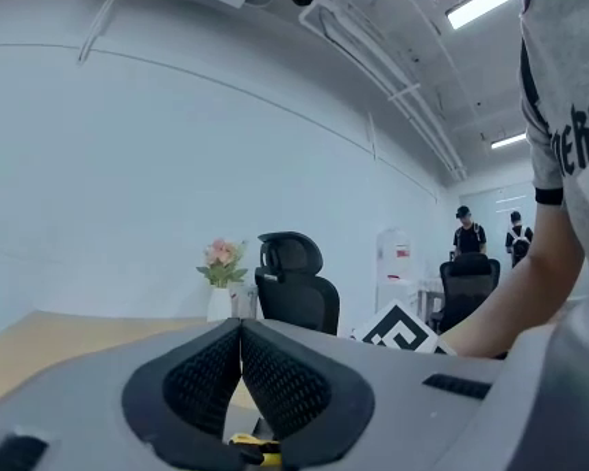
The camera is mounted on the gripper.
<question>Say whether the spot at pixel (296, 230) is located less than 600 millimetres from the camera that shot this.</question>
<answer>no</answer>
<question>Say whether the spot at pixel (374, 132) is located less than 1000 millimetres from the camera that shot this.</question>
<answer>no</answer>
<question>Say whether the spot at pixel (369, 229) is located less than 3000 millimetres from the camera that shot this.</question>
<answer>yes</answer>
<question>Say whether the spot at pixel (196, 170) is located less than 2100 millimetres from the camera that shot this.</question>
<answer>yes</answer>
<question>Say whether the spot at pixel (171, 33) is located less than 420 millimetres from the camera that shot this.</question>
<answer>no</answer>
<question>distance camera the spot at pixel (141, 282)
[millimeters] Roughly is fine. Don't use digits.</question>
<answer>seven hundred forty-two millimetres</answer>
